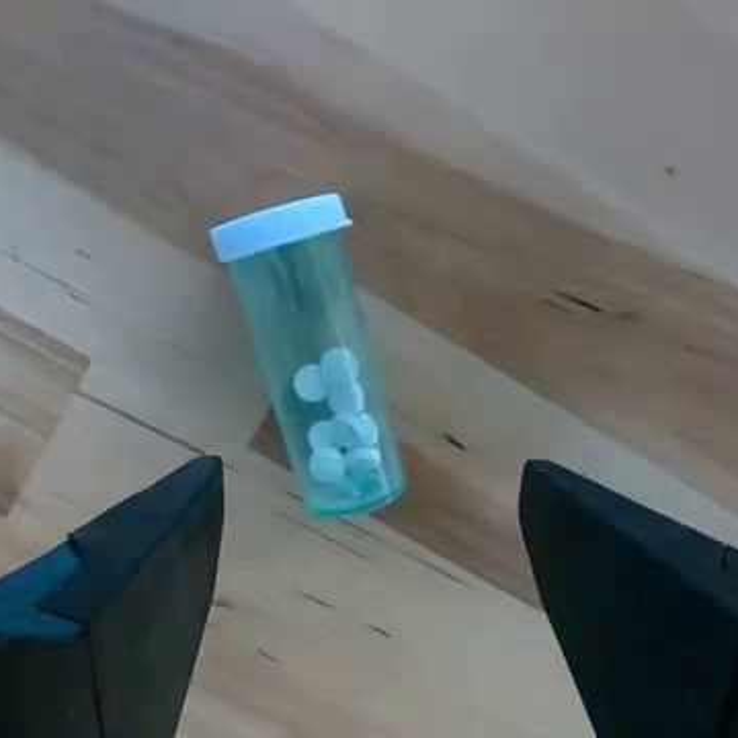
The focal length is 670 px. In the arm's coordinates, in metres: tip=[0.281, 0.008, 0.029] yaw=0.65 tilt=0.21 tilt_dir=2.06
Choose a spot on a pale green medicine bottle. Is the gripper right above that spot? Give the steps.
Pale green medicine bottle: pixel (318, 367)
Spot straight below the gripper: (366, 440)
Gap right in the picture ≈ -0.010 m
Gap up in the picture ≈ 0.015 m
Picture right, in the arm's axes = (cos(yaw), sin(yaw)) = (cos(0.65), sin(0.65)) = (0.796, 0.605)
Picture up, in the arm's axes = (-sin(yaw), cos(yaw)) = (-0.605, 0.796)
Move = gap right × picture right + gap up × picture up = -0.010 × (0.796, 0.605) + 0.015 × (-0.605, 0.796) = (-0.017, 0.006) m
New position = tip + move = (0.281, 0.008) + (-0.017, 0.006) = (0.264, 0.014) m
Distance to move = √((-0.017)² + 0.006²) = 0.018 m
Lined up (within 0.02 m)? 0.018 < 0.02, so yes
